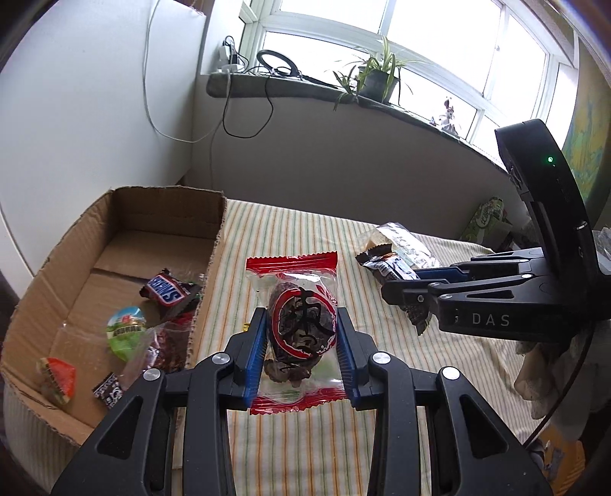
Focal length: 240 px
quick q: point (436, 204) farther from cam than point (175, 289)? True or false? true
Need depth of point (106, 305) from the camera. 7 inches
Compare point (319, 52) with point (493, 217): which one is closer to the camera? point (493, 217)
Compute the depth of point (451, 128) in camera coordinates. 26 inches
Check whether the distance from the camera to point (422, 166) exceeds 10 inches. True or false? true
